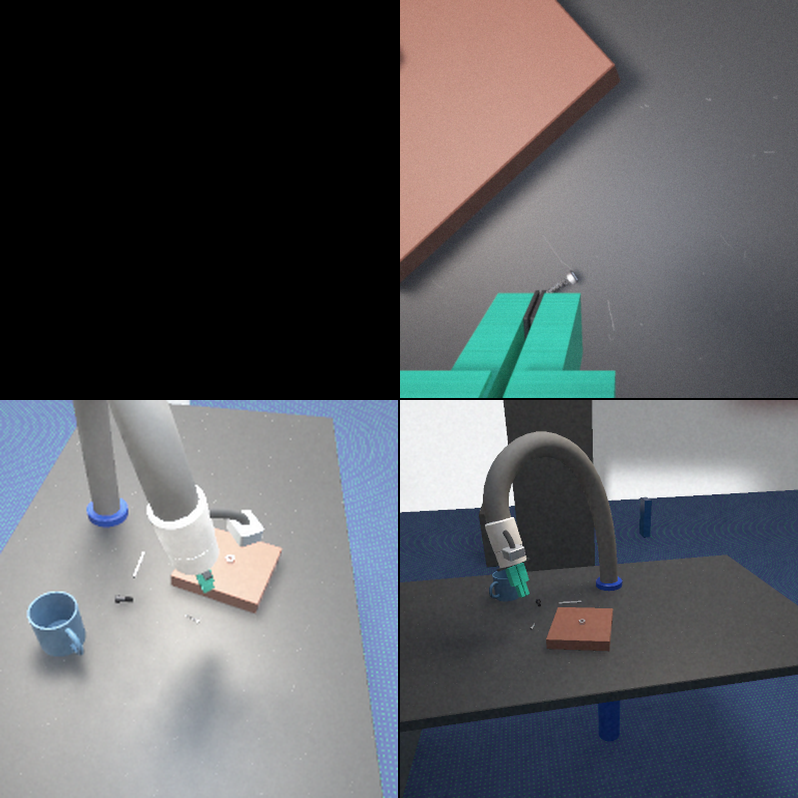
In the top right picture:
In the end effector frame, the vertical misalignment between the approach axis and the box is 4.9 centimeters up.
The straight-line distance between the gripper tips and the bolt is 10.9 centimeters.
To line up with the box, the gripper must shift left.
